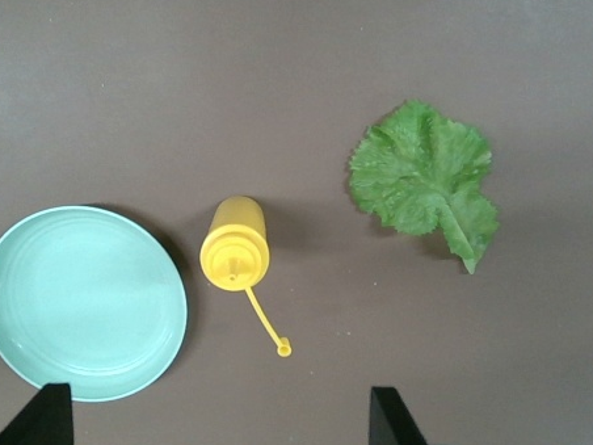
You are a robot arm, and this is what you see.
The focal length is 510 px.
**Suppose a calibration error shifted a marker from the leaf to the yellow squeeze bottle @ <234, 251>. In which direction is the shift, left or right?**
left

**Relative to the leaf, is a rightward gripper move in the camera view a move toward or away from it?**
toward

